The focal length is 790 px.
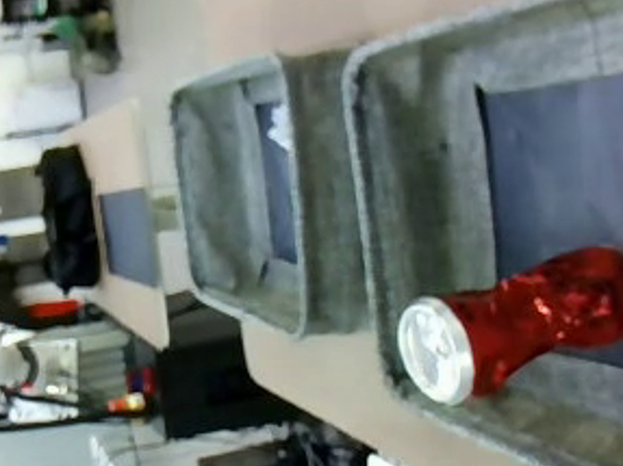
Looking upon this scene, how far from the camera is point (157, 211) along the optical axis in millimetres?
1861

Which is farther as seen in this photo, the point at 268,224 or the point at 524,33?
the point at 268,224

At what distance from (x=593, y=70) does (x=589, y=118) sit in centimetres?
2.7

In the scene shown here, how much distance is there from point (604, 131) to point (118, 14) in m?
4.400

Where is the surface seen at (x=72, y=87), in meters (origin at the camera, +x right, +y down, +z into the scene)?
(-1.677, -1.072, 5.482)

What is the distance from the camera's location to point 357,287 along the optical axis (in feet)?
1.963

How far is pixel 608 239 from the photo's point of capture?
16.21 inches

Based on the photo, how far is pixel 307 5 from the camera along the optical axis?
69.7cm

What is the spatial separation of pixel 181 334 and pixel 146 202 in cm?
32.4

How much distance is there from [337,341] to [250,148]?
22.7 cm

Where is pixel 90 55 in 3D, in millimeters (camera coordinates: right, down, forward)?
(-1296, -1093, 4591)

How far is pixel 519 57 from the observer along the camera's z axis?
17.62 inches

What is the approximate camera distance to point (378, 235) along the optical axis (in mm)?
499

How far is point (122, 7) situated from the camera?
171.50 inches

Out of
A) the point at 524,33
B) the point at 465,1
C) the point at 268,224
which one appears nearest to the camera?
the point at 524,33

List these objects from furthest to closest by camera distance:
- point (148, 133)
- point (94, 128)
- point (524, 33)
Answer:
point (94, 128)
point (148, 133)
point (524, 33)

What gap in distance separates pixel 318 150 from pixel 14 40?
4.565 metres

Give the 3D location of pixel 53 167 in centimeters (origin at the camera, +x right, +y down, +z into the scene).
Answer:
(-78.3, -21.1, 235.2)

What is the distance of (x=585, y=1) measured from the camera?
1.093 ft

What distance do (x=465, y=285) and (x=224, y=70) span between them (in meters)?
0.298

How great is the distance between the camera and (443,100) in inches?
20.05

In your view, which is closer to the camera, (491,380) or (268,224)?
(491,380)

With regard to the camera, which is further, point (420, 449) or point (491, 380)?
point (420, 449)
